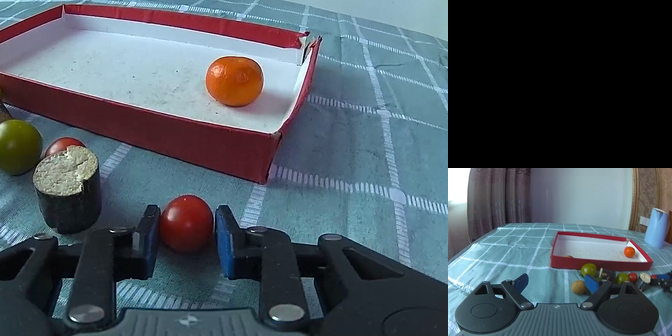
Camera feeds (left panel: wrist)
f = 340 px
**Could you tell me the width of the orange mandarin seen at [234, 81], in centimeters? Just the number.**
4.5

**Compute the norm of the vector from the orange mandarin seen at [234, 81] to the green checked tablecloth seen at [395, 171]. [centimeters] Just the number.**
13.5

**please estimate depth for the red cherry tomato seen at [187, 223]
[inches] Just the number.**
5.3

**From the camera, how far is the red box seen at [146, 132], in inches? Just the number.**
8.2

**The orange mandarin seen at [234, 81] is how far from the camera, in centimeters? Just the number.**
25.0

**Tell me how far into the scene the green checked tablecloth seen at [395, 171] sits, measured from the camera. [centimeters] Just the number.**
20.3

